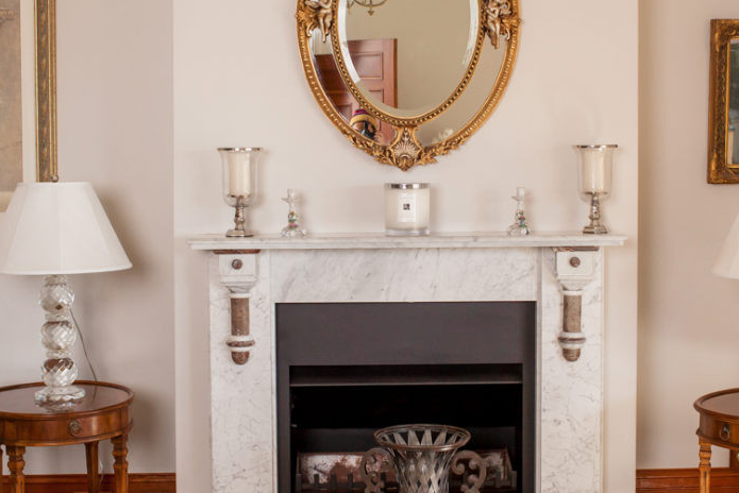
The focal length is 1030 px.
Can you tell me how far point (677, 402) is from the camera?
4.11 metres

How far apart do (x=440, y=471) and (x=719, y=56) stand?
197cm

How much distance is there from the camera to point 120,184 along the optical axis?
4.12m

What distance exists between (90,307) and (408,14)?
1.70 m

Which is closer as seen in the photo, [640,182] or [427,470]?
[427,470]

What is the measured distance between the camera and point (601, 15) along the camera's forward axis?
3.67 m

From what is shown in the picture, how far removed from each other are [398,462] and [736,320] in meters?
1.59

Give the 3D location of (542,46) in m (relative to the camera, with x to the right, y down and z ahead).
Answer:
(0.63, -0.72, 3.69)

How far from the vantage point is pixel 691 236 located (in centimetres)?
407

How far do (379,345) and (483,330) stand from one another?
0.38 metres

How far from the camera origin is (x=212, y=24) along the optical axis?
3.69m

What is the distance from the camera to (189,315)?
3.81 meters

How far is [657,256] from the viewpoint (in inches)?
161

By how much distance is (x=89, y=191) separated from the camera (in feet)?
12.0

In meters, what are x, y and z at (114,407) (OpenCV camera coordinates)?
(-0.87, 0.55, 3.57)

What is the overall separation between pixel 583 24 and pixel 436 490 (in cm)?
171

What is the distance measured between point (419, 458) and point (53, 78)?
81.4 inches

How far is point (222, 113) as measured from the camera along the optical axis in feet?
12.2

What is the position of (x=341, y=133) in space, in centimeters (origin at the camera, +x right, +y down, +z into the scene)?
(-10, -41, 371)
